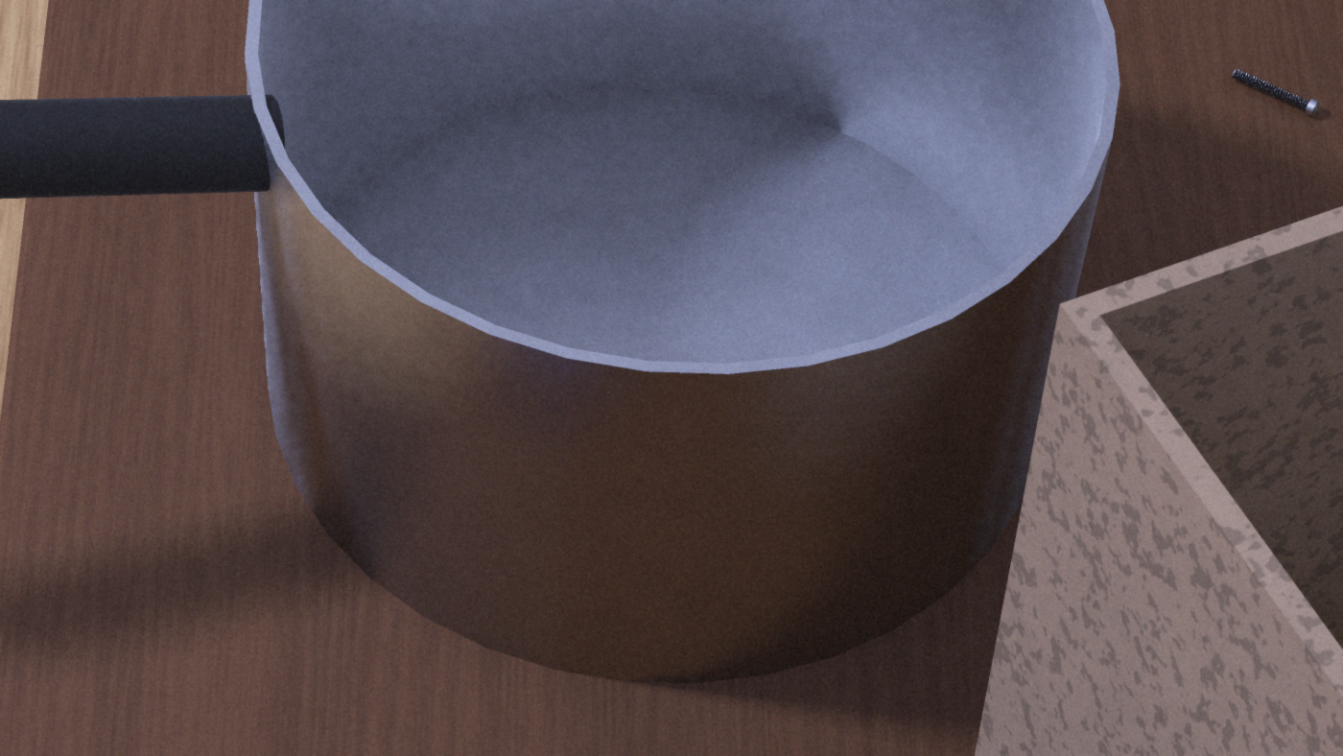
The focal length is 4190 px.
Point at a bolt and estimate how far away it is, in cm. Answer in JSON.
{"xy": [1278, 92], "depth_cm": 111.5}
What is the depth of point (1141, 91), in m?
1.117
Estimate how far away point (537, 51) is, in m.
1.084
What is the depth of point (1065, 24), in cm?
99.3
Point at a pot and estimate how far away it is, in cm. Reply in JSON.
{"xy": [646, 250], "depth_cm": 106.4}
